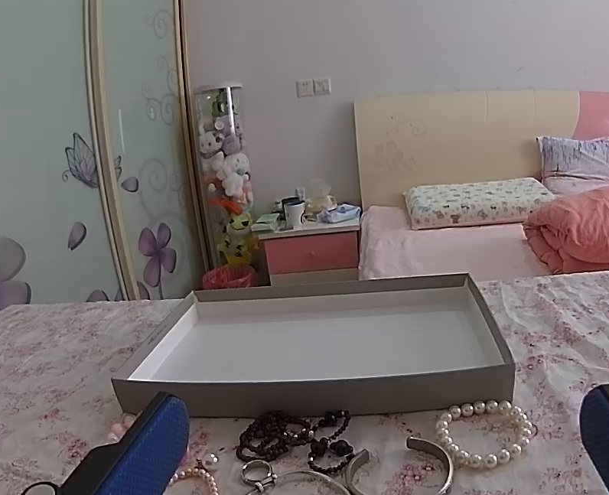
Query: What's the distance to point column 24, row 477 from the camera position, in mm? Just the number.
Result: 290
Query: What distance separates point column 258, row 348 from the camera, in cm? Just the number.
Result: 46.2
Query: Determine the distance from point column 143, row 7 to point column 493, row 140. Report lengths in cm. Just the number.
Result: 182.6
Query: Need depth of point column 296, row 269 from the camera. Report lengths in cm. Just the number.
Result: 219.8
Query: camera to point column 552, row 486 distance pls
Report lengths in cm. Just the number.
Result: 22.5
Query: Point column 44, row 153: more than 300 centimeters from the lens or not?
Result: Nope.
